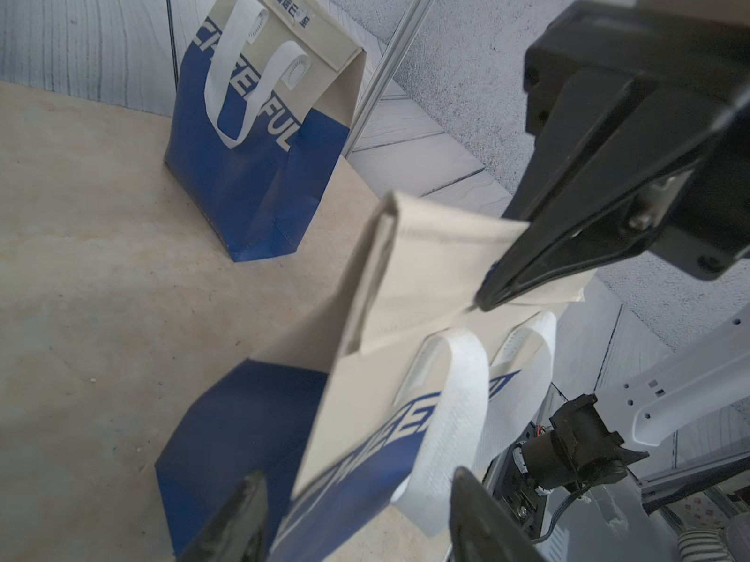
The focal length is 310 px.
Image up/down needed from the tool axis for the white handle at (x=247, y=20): up
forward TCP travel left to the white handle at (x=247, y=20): 33.6 cm
